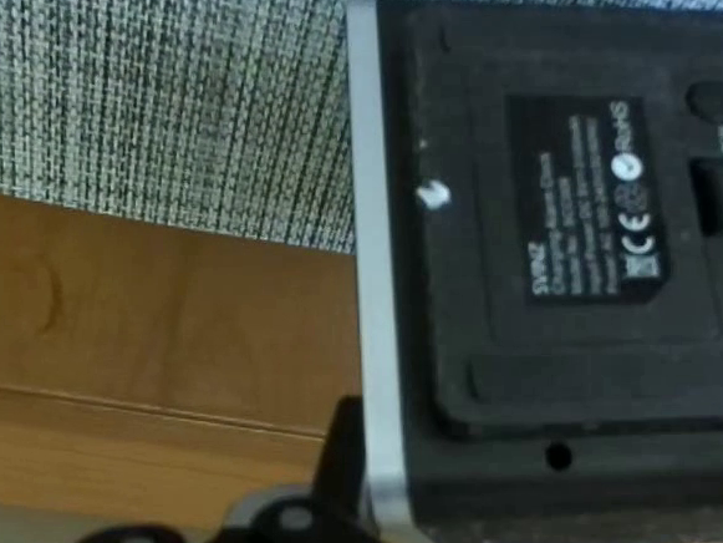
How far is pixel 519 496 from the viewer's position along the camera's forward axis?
0.437 feet

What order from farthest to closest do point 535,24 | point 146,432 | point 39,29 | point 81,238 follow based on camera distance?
point 146,432 → point 81,238 → point 39,29 → point 535,24

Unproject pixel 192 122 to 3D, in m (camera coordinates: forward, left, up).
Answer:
(0.225, 0.040, 0.035)

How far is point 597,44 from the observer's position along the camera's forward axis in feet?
0.529

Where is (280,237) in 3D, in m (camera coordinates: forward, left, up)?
(0.254, 0.022, 0.009)

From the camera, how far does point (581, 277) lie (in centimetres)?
14.3

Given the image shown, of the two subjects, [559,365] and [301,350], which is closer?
[559,365]

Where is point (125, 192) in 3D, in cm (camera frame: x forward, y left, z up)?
(24.3, 6.0, 2.0)

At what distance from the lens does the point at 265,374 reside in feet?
1.013

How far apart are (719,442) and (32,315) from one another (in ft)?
0.716

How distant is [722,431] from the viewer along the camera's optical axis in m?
0.135

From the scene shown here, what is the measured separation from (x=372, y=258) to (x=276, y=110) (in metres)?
0.084

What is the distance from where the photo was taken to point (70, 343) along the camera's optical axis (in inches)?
11.75

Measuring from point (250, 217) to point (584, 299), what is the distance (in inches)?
4.98

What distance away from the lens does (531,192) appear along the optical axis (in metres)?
0.149

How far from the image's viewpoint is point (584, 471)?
0.435 ft

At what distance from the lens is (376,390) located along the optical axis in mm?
138

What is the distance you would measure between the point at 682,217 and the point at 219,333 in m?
0.178

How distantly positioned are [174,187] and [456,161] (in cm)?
11.0

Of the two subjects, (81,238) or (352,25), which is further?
(81,238)

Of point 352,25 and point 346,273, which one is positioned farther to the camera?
point 346,273

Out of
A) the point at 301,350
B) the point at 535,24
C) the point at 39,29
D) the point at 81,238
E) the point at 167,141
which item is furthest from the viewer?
the point at 301,350

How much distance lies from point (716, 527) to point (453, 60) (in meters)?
0.092
